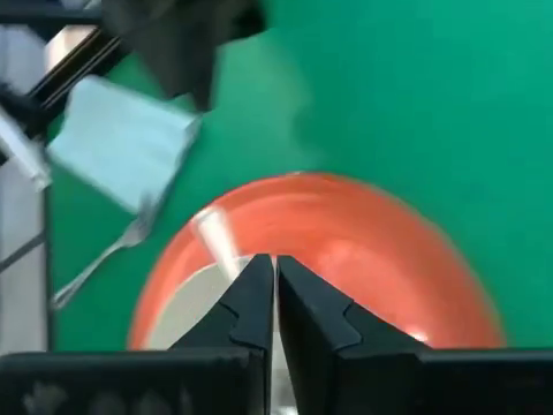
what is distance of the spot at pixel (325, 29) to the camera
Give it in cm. about 35.3 cm
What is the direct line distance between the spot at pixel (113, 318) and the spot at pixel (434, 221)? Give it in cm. about 30.7 cm
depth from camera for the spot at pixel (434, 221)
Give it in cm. about 25.9 cm
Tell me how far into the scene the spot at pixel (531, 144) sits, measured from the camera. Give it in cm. about 24.8 cm
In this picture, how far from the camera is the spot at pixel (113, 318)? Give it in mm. about 365 mm
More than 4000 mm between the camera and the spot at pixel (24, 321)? no
